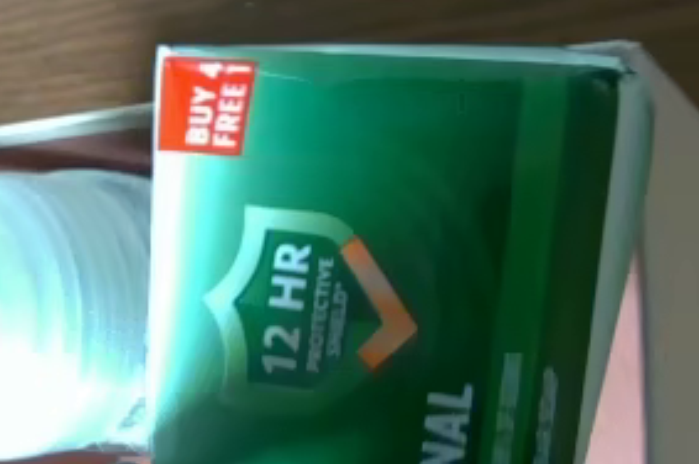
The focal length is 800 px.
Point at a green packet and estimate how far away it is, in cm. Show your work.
Location: (398, 183)
Edges: (149, 361), (601, 373)
Apparent span = √((601 − 149)² + (373 − 361)²) = 452 px
True span ≈ 4.6 cm
Distance from the camera = focal length × true span ÷ apparent span = 800 × 4.6 ÷ 452 = 8.1 cm
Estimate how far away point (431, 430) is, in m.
0.078
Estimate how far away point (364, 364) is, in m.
0.079
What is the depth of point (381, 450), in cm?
7.9
